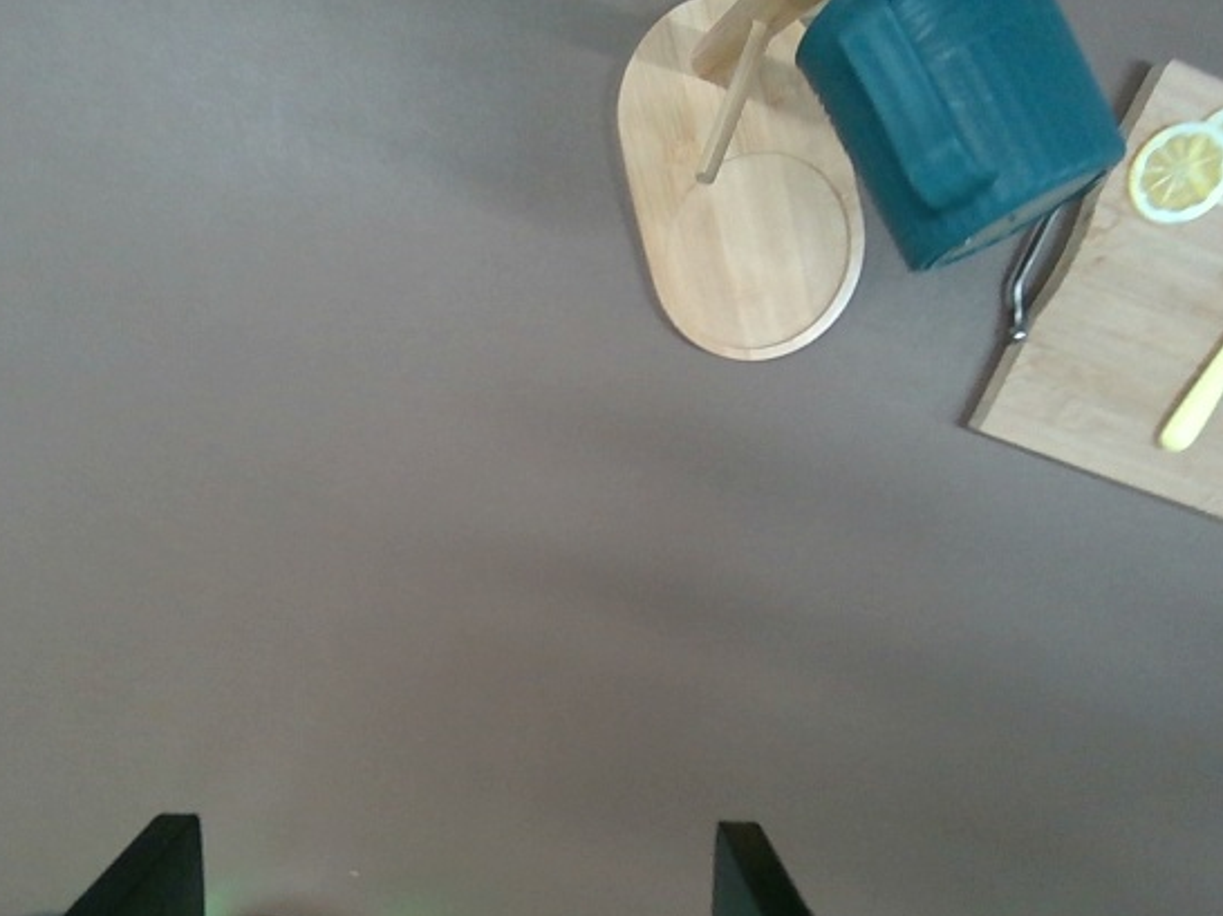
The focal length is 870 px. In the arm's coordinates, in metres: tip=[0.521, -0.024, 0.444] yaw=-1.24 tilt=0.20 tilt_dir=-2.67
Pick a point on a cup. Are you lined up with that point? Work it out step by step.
Cup: pixel (957, 97)
Going straight down, the gripper lands at: (479, 445)
Gap right in the image ≈ 0.164 m
Gap up in the image ≈ 0.163 m
Image right, in the arm's axes = (cos(yaw), sin(yaw)) = (cos(-1.24), sin(-1.24)) = (0.325, -0.946)
Image up, in the arm's axes = (-sin(yaw), cos(yaw)) = (0.946, 0.325)
Move = gap right * image right + gap up * image up = 0.164 * (0.325, -0.946) + 0.163 * (0.946, 0.325) = (0.207, -0.102) m
Target = tip + move = (0.521, -0.024) + (0.207, -0.102) = (0.728, -0.126) m
Length of the move = sqrt(0.207^2 + (-0.102)^2) = 0.231 m
Lined up (within 0.02 m)? 0.231 >= 0.02, so no
